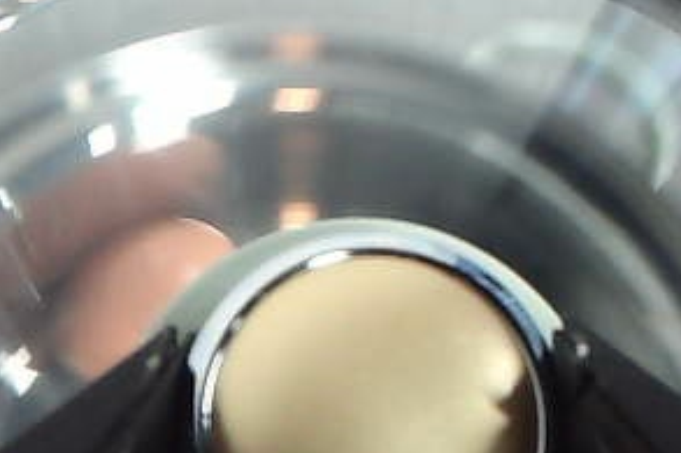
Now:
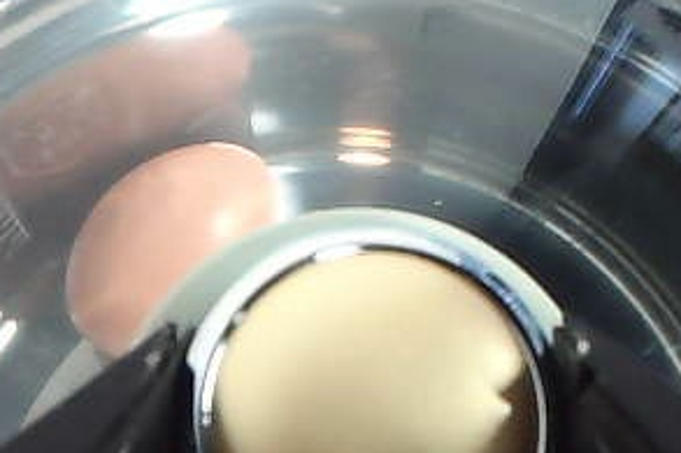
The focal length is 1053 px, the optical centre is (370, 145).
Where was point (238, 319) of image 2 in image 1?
moved
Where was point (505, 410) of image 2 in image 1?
moved
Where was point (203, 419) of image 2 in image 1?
moved
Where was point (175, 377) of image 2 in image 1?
on the gripper
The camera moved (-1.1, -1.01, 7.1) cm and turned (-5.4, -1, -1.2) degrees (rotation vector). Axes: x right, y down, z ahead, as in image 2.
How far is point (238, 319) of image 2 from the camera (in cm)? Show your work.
Same point in image 1: it moved, so can't triangulate
Depth by eye ≈ 11.6 cm
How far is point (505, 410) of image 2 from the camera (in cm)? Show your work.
Same point in image 1: it moved, so can't triangulate
Depth by eye ≈ 11.3 cm
